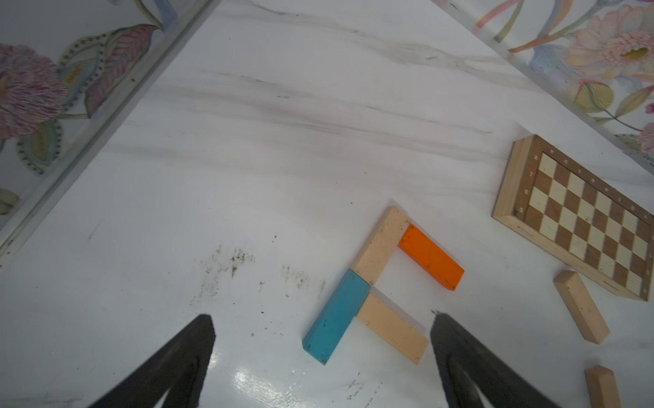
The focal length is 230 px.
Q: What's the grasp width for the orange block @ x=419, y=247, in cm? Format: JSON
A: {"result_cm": 3.1}
